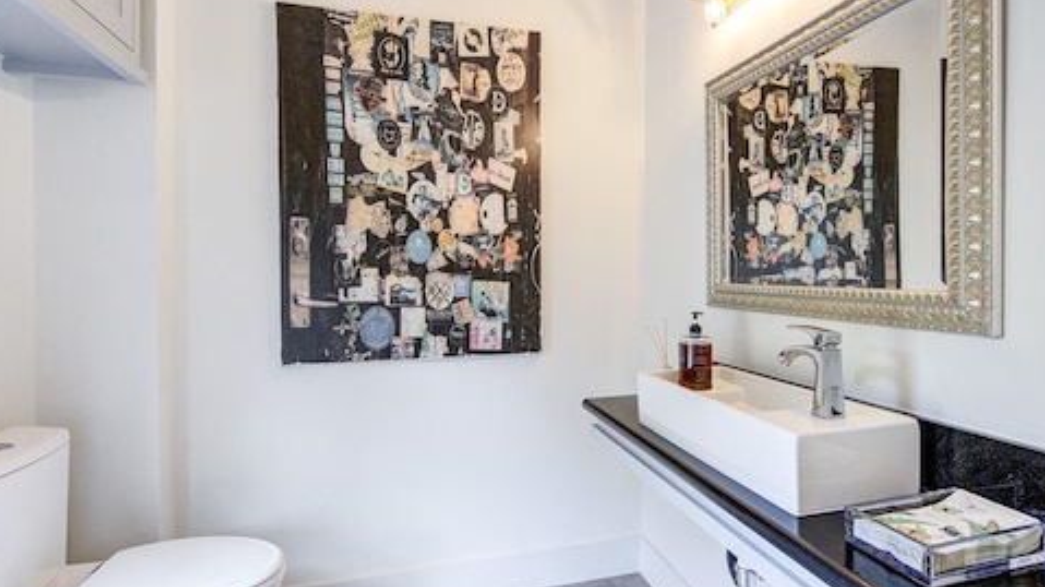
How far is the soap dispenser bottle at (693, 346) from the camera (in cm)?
137.0
